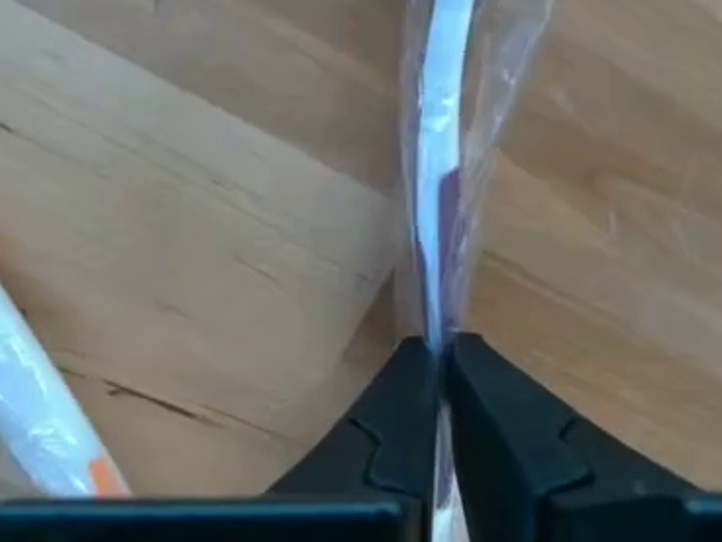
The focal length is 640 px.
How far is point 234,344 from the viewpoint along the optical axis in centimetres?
12.2

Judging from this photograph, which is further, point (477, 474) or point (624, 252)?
point (624, 252)

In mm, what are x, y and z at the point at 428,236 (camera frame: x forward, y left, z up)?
(109, -12, 6)

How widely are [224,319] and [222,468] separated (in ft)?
0.109

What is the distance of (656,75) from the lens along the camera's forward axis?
0.334ft

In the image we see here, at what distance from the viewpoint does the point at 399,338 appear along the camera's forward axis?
0.121 metres

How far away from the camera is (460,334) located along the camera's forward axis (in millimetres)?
106

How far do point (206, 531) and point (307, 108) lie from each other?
82mm

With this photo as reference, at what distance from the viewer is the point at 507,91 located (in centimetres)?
10.4

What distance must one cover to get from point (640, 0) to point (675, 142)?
0.024 metres

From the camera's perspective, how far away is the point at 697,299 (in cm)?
11.5

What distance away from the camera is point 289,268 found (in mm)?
116

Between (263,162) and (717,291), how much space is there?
0.086 meters

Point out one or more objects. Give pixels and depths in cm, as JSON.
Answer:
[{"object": "wrapped toothbrush", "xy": [448, 130], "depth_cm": 10.6}]

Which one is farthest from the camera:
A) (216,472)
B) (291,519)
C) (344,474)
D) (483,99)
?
(216,472)

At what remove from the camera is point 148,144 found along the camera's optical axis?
0.359 ft

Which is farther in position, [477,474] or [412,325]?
[412,325]

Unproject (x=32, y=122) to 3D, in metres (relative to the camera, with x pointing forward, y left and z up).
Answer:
(0.109, 0.056, 0.025)
